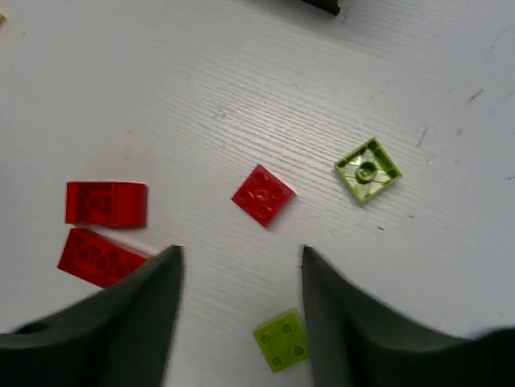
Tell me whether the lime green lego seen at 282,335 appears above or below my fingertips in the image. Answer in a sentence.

The lime green lego seen at 282,335 appears below the fingertips in the image.

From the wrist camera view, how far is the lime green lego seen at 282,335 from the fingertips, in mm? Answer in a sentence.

The gap from the gripper tips to the lime green lego seen at 282,335 is around 143mm.

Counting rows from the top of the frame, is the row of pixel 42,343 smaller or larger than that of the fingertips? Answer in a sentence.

The row number is larger for pixel 42,343.

